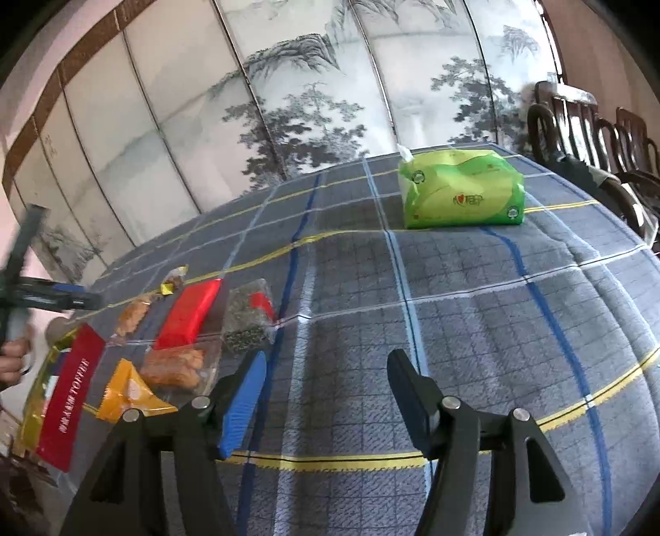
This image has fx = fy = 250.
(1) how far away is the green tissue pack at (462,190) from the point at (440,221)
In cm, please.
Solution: 4.0 cm
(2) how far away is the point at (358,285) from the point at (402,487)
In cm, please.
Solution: 15.5 cm
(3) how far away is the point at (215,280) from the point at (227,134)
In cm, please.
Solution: 90.5 cm
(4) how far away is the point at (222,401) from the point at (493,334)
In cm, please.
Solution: 15.6 cm
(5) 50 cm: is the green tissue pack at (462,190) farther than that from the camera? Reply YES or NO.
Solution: NO
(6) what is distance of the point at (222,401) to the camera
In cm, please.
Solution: 7.4 cm
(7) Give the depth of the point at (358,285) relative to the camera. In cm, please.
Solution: 20.9 cm
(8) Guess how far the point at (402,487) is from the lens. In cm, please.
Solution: 8.9 cm
